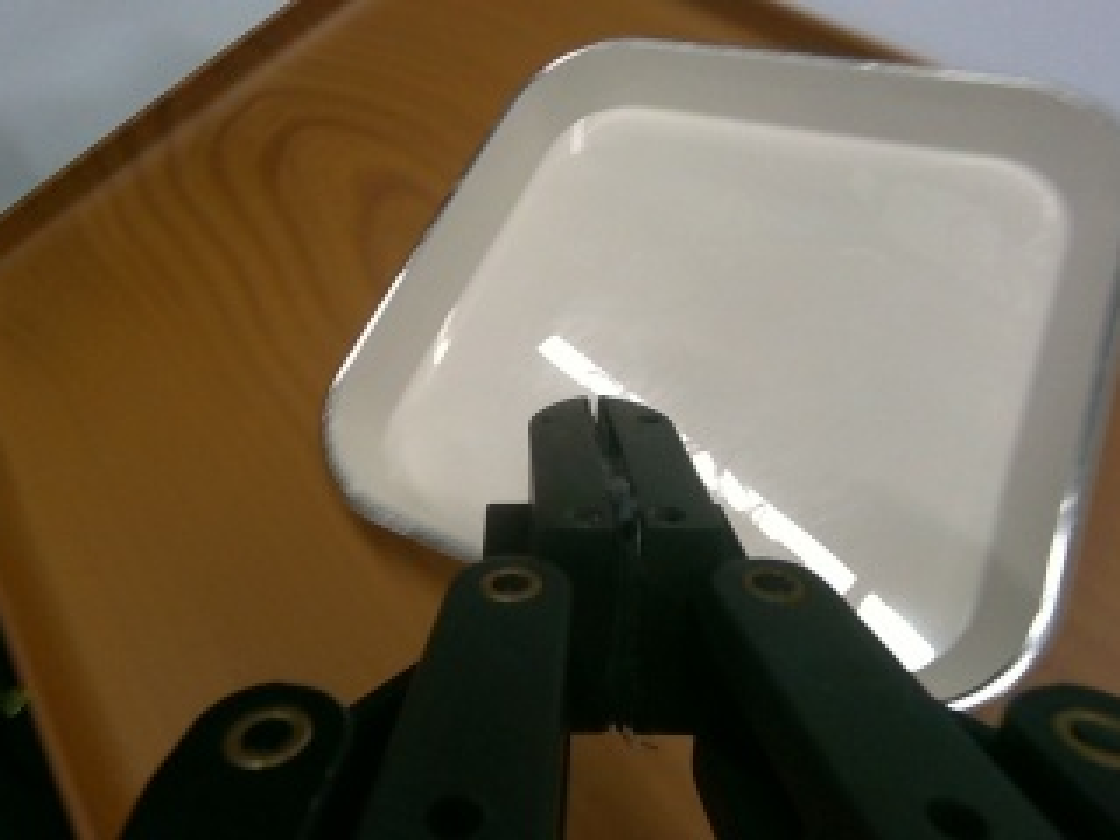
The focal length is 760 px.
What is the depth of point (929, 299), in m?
0.174
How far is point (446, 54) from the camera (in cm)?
26.2
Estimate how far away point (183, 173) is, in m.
0.268
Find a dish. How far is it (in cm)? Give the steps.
Pixel: (792, 246)
Edges: (433, 229), (1102, 423)
Size in the image = √((1102 - 433)² + (423 - 229)²) = 697 px
Actual size ≈ 16.5 cm
Depth = focal length × actual size / size in the image = 760 × 16.5 / 697 = 18.0 cm
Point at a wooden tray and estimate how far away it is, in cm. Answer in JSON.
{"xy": [138, 323], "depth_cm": 23.9}
